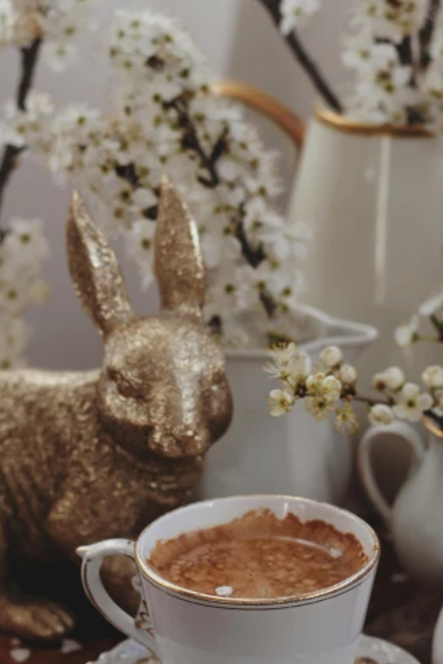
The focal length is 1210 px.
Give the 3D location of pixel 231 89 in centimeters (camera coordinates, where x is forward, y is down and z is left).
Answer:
(89, -18, -1)

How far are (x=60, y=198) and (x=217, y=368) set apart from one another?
506 millimetres

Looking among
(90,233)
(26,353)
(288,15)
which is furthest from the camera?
(26,353)

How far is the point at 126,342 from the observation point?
668 mm

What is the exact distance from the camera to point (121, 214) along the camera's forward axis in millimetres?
769

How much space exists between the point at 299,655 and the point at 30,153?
42 centimetres

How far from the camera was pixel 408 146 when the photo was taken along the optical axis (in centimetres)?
82

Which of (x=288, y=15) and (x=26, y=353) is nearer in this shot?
(x=288, y=15)

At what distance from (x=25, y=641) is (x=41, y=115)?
34 cm

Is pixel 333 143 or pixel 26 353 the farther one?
pixel 26 353

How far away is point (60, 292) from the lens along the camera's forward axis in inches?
45.7

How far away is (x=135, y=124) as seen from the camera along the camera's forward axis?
0.76 m

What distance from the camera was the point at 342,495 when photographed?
2.69 ft

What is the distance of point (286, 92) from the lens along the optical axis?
3.98ft

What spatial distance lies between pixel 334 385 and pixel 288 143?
469 mm

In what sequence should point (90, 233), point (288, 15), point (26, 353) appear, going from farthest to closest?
point (26, 353)
point (288, 15)
point (90, 233)

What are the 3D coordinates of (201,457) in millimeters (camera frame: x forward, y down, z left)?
(665, 69, 11)

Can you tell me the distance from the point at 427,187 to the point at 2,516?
355mm

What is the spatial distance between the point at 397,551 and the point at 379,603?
0.04m

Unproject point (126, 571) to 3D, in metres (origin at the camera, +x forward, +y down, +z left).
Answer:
(0.70, 0.14, 0.06)

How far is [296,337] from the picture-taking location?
31.8 inches

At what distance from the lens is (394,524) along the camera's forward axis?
751 millimetres
